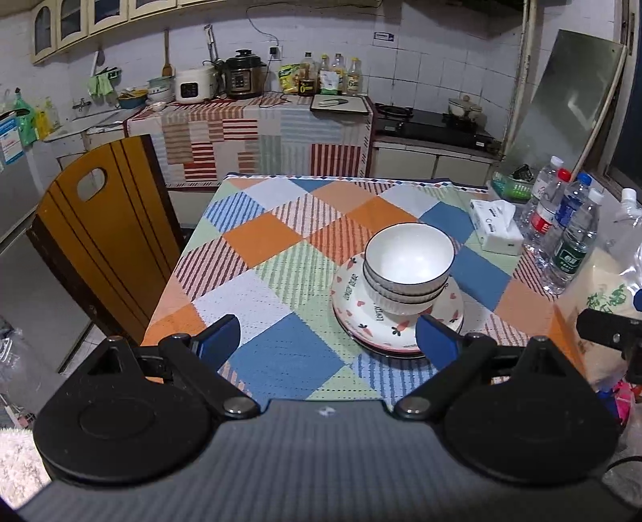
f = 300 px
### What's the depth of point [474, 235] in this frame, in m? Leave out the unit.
0.62

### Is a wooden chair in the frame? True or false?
true

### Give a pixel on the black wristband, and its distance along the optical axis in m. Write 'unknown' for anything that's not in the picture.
unknown

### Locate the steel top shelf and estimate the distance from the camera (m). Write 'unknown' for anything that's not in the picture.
unknown

